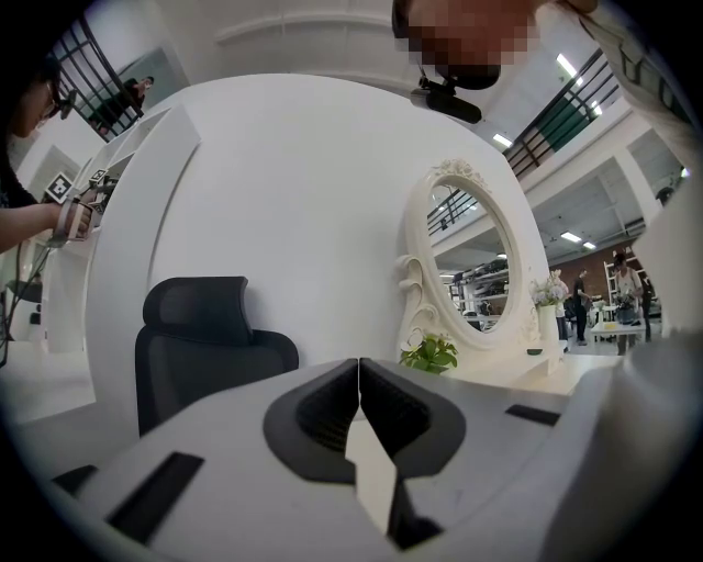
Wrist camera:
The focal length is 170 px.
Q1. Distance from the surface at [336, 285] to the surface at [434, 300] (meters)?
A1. approx. 0.264 meters

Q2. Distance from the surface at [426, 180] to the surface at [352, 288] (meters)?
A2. approx. 0.426 meters

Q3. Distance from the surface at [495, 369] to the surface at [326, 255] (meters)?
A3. approx. 0.647 meters

